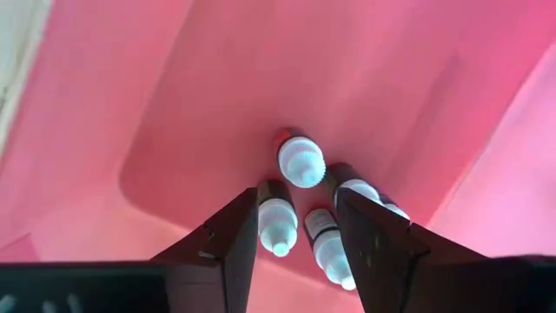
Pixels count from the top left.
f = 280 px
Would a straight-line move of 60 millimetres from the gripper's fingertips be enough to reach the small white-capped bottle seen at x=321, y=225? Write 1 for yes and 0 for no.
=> 1
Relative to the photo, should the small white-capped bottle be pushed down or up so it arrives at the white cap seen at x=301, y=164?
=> Up.
